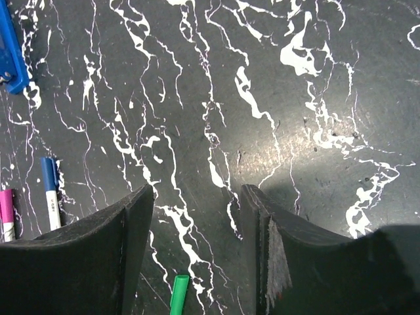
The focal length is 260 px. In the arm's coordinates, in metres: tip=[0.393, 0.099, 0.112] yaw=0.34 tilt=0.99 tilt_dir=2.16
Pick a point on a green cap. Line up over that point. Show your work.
Green cap: pixel (178, 291)
Spot straight below the gripper: (234, 185)
Offset right in the picture ≈ -0.052 m
Offset up in the picture ≈ -0.102 m
Picture right, in the arm's axes = (cos(yaw), sin(yaw)) = (cos(0.34), sin(0.34)) = (0.943, 0.333)
Picture up, in the arm's axes = (-sin(yaw), cos(yaw)) = (-0.333, 0.943)
Move = offset right × picture right + offset up × picture up = -0.052 × (0.943, 0.333) + (-0.102) × (-0.333, 0.943) = (-0.015, -0.114) m
New position = tip + move = (0.393, 0.099) + (-0.015, -0.114) = (0.378, -0.015) m
Length of the move = √((-0.015)² + (-0.114)²) = 0.115 m
Already lined up (within 0.02 m)? 0.115 ≥ 0.02, so no
